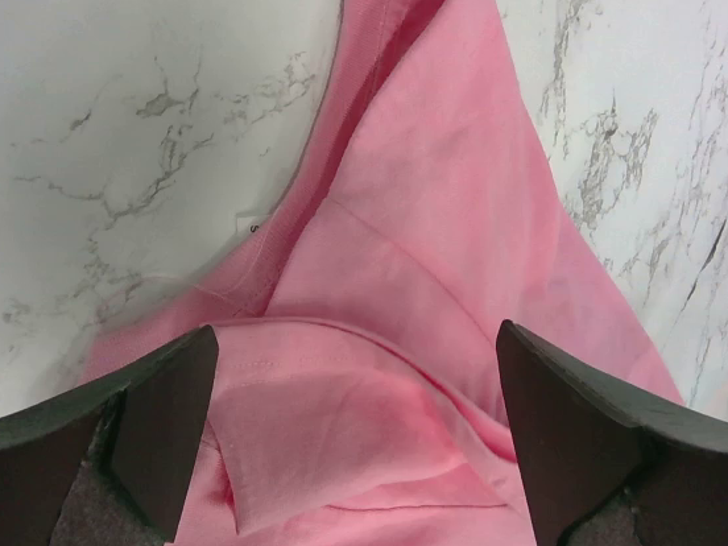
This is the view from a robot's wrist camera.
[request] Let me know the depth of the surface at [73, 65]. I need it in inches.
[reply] Roughly 5.3 inches from the viewpoint.
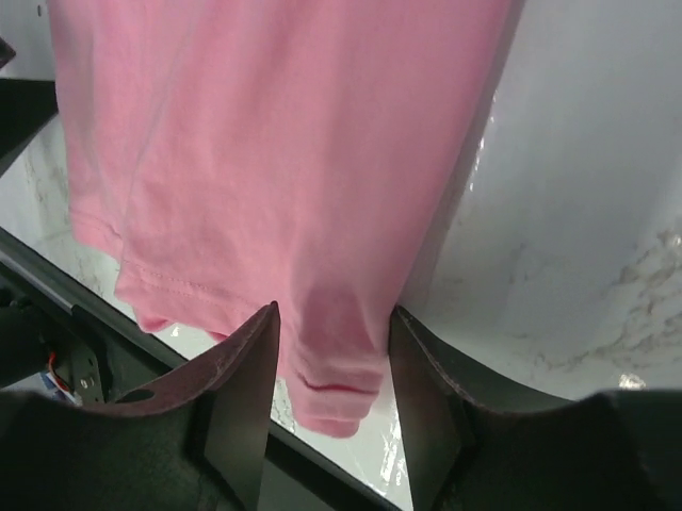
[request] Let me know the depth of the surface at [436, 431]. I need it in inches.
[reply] Roughly 3.2 inches from the viewpoint.
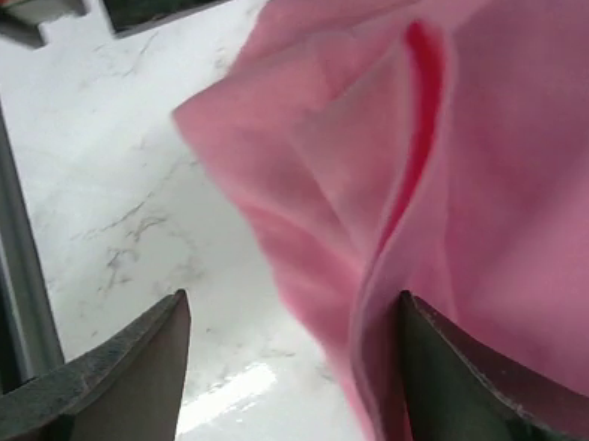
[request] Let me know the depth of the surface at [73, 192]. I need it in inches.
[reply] Roughly 11.5 inches from the viewpoint.
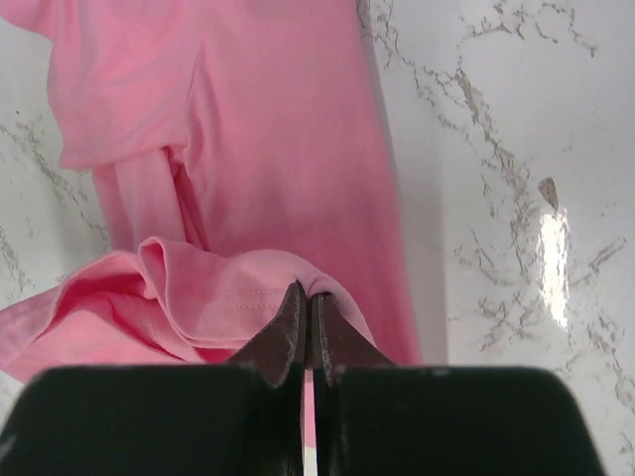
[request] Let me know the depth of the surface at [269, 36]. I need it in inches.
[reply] Roughly 8.3 inches from the viewpoint.
